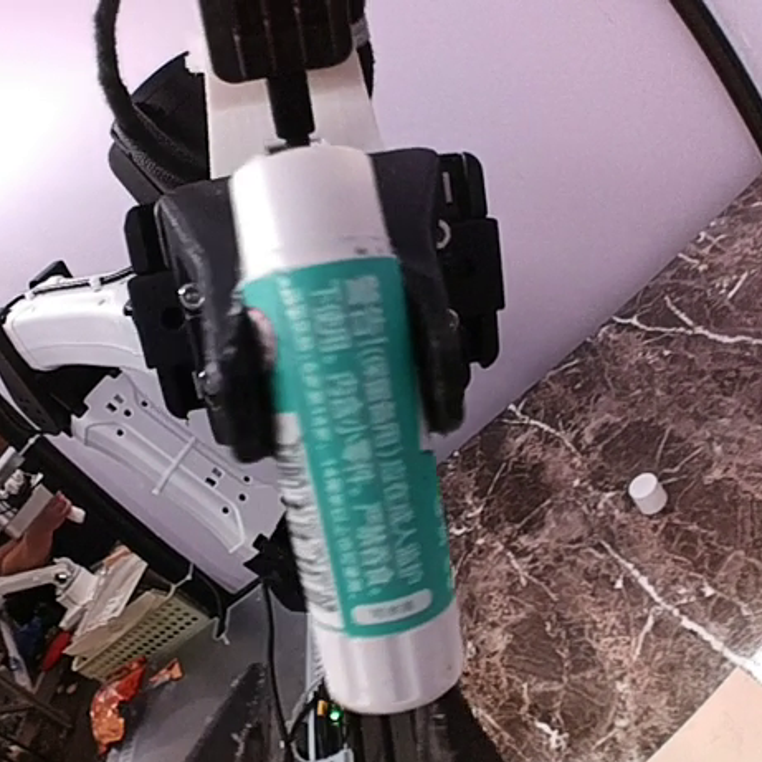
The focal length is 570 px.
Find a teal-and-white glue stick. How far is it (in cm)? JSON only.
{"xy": [321, 288], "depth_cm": 7.0}
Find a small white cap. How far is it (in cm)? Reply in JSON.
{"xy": [648, 496], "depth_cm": 37.0}
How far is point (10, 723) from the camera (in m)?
2.540
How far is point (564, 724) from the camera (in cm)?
30.3
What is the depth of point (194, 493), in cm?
45.1
